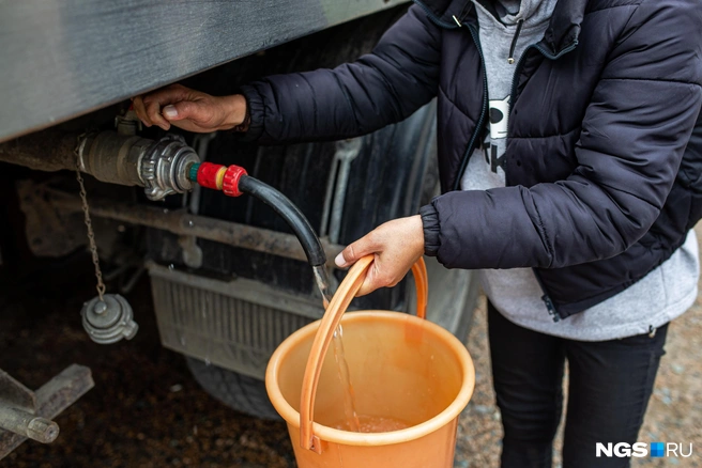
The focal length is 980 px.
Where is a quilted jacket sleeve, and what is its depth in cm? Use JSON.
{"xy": [350, 90], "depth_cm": 181.6}
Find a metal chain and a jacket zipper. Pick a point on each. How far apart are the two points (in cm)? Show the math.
Metal chain: pixel (90, 231), depth ~ 178.8 cm
Jacket zipper: pixel (512, 106), depth ~ 166.2 cm
Difference across the image ~ 77.8 cm
Depth difference = 178.8 - 166.2 = 12.6 cm
Total distance = sqrt(difference across the image**2 + depth difference**2) = sqrt(77.8**2 + 12.6**2) = 78.8 cm
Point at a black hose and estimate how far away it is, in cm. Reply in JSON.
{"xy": [288, 216], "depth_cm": 159.0}
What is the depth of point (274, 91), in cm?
175.6
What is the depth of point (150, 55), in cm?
129.2
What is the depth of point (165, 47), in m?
1.311
